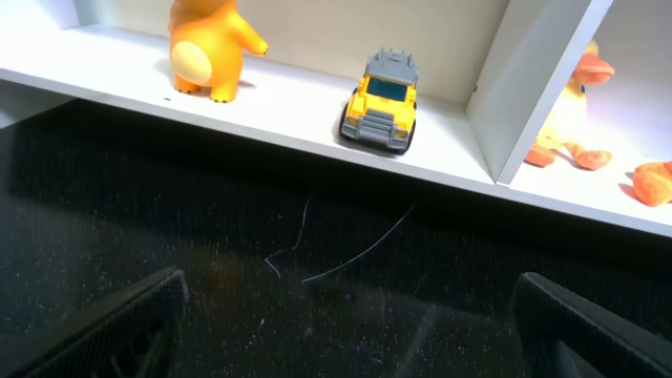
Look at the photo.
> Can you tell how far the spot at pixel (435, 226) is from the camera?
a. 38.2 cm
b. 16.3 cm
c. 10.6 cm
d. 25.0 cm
a. 38.2 cm
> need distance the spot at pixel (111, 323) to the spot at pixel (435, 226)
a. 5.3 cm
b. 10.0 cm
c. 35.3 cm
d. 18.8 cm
c. 35.3 cm
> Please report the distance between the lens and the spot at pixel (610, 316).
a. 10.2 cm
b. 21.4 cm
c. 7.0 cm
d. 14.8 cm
c. 7.0 cm
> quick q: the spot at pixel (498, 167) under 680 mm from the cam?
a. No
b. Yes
b. Yes
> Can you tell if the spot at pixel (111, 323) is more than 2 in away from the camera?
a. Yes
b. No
a. Yes
